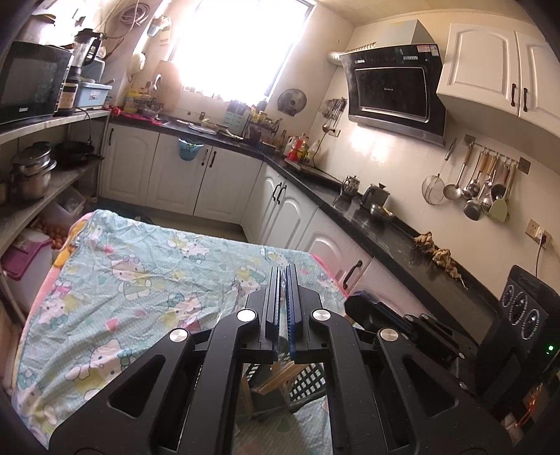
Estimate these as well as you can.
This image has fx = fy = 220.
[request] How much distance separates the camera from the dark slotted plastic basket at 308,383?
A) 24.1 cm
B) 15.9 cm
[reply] A
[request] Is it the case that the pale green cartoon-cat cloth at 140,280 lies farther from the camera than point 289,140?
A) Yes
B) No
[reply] B
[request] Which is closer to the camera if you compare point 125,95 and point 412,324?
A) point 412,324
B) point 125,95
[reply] A
